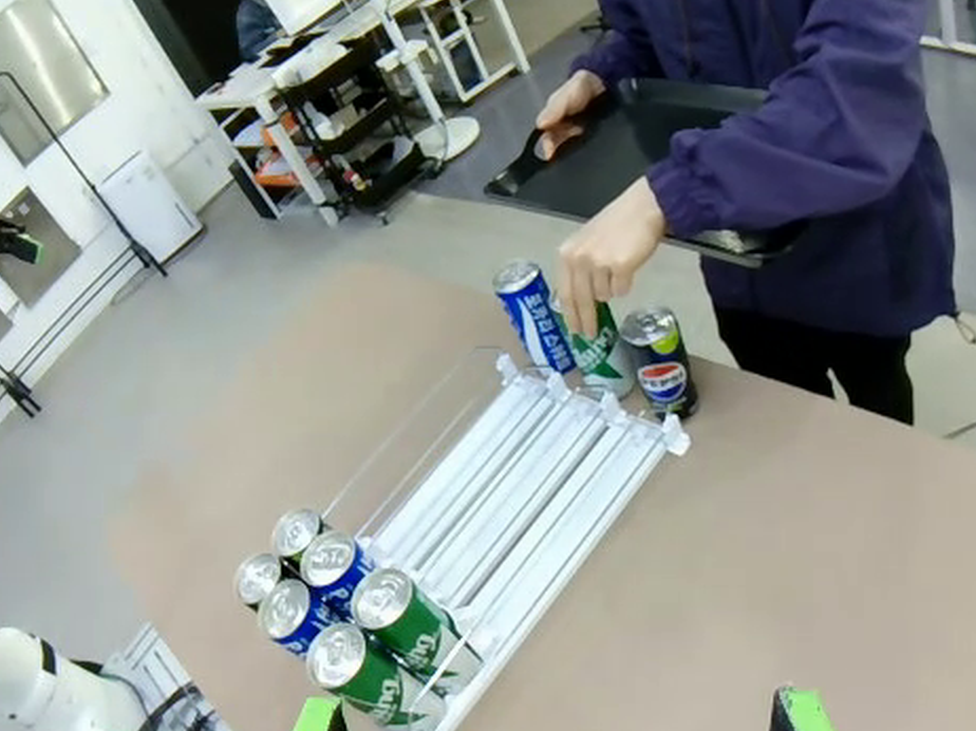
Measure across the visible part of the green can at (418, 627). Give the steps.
Physical size ~ 4.8 cm
Edges: (396, 651), (438, 607)
Apparent size = sqrt((438 - 396)**2 + (651 - 607)**2) = 61 px
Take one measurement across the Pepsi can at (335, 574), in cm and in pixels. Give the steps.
Physical size ~ 5.2 cm
Edges: (316, 594), (361, 549)
Apparent size = sqrt((361 - 316)**2 + (594 - 549)**2) = 64 px
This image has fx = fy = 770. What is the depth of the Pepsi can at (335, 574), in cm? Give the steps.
Distance = focal length * physical size / apparent size = 770 * 5.2 / 64 = 62.6 cm
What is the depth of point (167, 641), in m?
0.81
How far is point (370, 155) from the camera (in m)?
3.04
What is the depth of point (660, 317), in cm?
67.8
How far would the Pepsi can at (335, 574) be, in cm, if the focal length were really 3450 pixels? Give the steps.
Distance = focal length * physical size / apparent size = 3450 * 5.2 / 64 = 280.3 cm
